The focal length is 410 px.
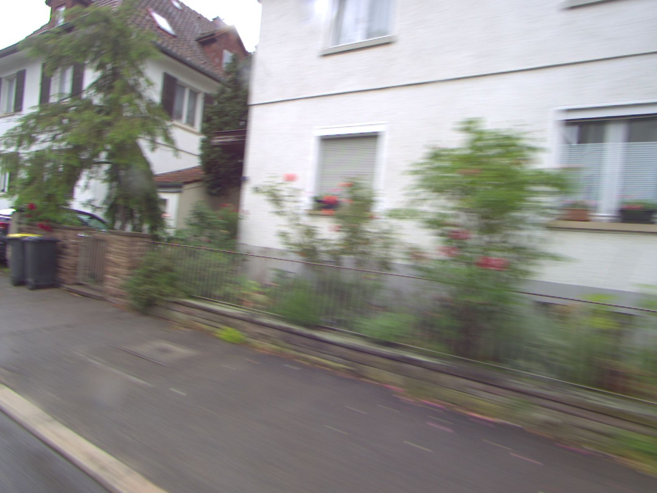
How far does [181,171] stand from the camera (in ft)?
50.7

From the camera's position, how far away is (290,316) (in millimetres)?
5019

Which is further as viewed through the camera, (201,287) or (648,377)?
(201,287)

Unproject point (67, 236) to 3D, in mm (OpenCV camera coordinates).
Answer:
(-4885, -187, 7693)

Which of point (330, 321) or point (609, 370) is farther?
point (330, 321)

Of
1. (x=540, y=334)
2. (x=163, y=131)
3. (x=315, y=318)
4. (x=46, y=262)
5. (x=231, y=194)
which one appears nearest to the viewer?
(x=540, y=334)

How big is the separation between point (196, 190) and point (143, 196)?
371 cm

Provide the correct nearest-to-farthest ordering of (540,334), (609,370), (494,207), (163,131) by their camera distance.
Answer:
(494,207), (609,370), (540,334), (163,131)

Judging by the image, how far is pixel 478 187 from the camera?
12.5 ft

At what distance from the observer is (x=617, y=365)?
12.9ft

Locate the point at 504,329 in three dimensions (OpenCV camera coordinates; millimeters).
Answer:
(1905, 865, 4324)

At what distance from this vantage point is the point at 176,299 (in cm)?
600

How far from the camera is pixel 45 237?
26.6ft

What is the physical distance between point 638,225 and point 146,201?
9.31m

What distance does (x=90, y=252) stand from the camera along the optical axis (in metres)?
7.67

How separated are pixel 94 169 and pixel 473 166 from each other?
7598 millimetres

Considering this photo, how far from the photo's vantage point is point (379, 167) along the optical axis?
25.1 feet

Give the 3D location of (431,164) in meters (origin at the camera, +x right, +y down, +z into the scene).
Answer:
(1.19, -0.92, 4.71)

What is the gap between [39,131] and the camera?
29.3ft

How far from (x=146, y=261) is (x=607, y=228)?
268 inches

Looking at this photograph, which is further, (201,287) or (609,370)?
(201,287)

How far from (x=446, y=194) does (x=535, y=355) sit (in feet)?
6.10

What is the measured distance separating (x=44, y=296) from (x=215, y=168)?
5.87 meters
